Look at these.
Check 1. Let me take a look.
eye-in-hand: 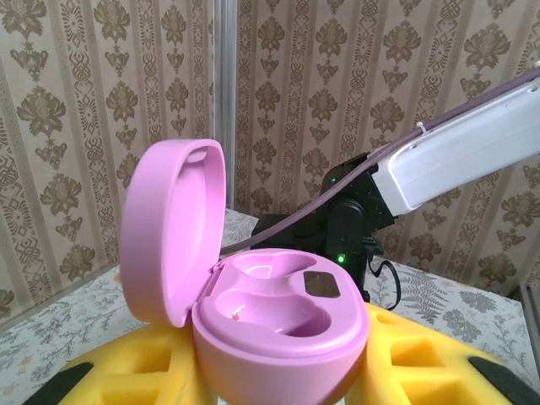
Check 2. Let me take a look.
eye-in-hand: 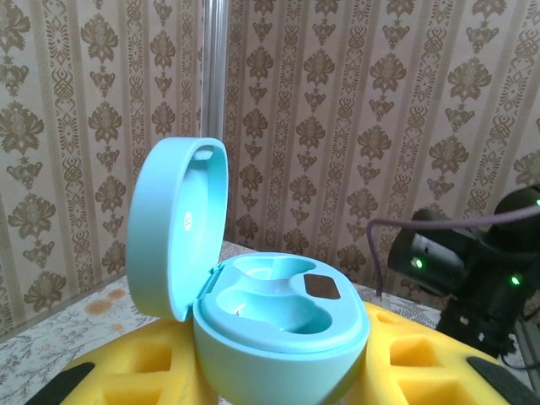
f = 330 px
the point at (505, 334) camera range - 12 inches.
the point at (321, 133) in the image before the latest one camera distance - 30 inches.
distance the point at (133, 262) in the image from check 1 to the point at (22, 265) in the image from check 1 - 23 inches.
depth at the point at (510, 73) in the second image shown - 22 inches.
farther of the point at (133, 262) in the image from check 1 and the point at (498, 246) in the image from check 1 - The point at (498, 246) in the image from check 1.
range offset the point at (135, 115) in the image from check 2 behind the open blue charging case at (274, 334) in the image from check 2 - 23 inches.
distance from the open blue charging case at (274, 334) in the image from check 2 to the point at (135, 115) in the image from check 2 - 26 inches.
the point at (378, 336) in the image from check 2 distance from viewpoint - 3 inches.
